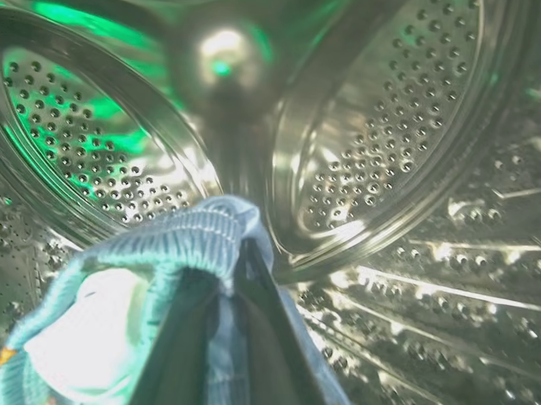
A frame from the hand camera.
In the depth comparison of the perforated steel drum at <391, 118> and point <527, 328>, the closer one is point <527, 328>.
The distance from the camera to point <93, 208> exceeds that to point <479, 84> by 2 inches.
The picture puts point <511, 375> at a depth of 10 inches.
